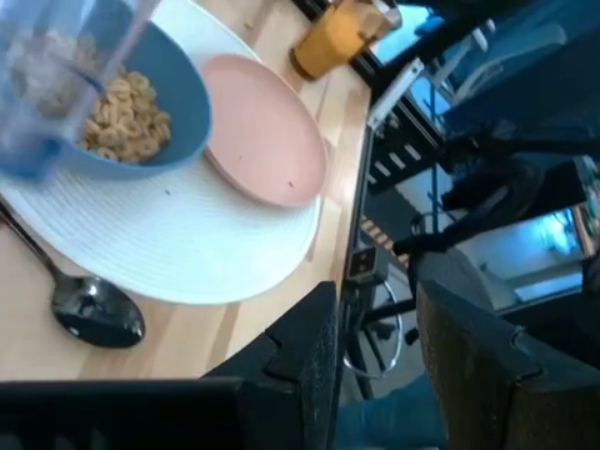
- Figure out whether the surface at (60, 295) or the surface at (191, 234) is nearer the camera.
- The surface at (60, 295).
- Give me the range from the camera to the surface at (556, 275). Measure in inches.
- 127.5 in.
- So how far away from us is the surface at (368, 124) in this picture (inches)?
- 28.9 in.
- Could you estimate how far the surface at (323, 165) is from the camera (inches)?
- 21.3 in.
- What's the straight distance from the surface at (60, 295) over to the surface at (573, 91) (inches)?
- 128.5 in.
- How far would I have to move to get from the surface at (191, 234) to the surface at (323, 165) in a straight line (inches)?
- 8.6 in.
